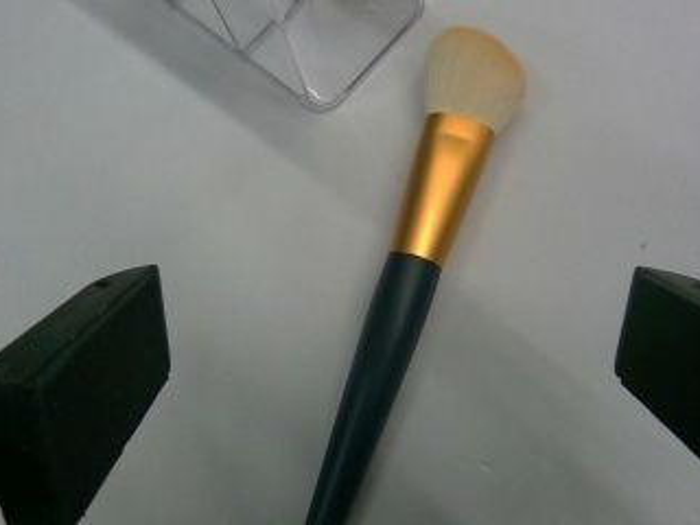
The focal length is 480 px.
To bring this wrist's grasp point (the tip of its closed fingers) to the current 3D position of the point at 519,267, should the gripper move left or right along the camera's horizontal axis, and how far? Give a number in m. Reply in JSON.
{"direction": "right", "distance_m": 0.045}

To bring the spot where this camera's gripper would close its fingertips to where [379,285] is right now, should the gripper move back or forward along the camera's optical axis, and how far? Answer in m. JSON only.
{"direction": "forward", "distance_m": 0.029}

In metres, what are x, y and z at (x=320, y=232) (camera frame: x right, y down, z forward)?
(-0.010, -0.010, 0.160)

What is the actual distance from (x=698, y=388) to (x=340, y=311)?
9.7 centimetres

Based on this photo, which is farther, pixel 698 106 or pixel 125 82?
pixel 125 82

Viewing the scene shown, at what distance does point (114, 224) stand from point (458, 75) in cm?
13.0

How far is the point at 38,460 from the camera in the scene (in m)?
0.06

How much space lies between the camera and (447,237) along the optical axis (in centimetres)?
14.2

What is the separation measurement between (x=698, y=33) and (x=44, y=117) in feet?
0.79

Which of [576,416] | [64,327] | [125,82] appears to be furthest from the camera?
[125,82]

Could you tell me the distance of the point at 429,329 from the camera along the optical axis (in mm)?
148

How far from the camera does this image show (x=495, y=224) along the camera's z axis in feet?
0.50

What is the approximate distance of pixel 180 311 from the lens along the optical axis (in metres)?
0.16

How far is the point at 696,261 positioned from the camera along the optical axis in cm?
14.3

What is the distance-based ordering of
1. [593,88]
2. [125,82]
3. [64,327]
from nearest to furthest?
[64,327] → [593,88] → [125,82]

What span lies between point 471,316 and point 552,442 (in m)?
0.04

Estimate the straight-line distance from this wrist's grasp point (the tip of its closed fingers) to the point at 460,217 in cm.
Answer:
4.7

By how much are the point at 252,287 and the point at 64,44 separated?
0.440ft

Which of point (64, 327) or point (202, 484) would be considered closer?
point (64, 327)

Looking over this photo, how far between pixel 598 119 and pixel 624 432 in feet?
0.32

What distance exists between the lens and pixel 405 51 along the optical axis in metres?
0.17

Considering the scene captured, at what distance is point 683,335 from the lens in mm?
79

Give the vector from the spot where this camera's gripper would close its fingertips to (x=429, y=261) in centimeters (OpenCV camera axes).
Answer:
(1.6, -0.7, 2.7)

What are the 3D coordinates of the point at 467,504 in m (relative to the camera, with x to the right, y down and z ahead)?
(0.033, 0.069, 0.135)

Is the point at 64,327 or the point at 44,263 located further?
the point at 44,263

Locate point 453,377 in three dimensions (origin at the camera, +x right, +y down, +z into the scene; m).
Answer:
(0.031, 0.035, 0.144)

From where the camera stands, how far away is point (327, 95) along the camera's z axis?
0.17m
